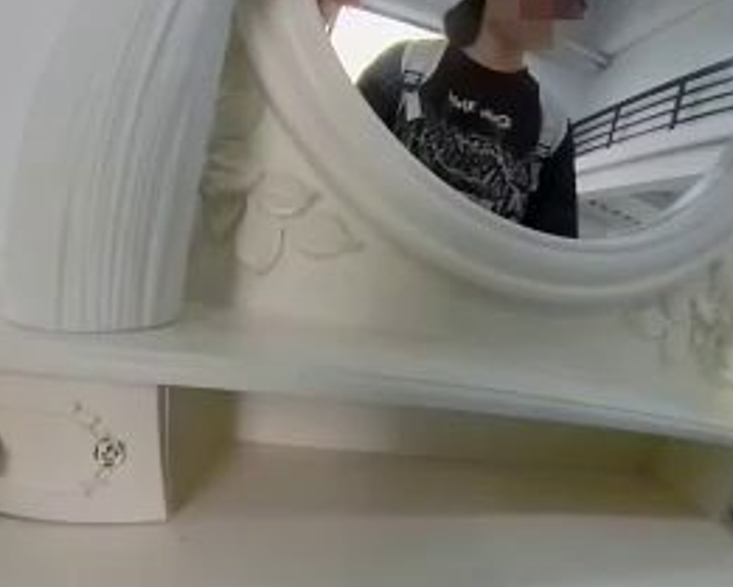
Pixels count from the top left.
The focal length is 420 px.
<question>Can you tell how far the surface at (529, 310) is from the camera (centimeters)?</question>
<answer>30.8 cm</answer>
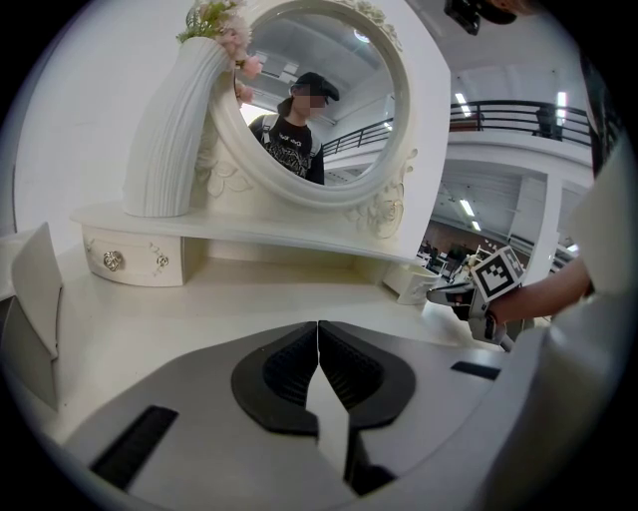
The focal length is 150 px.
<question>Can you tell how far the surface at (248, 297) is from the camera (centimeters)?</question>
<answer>19.5 cm</answer>
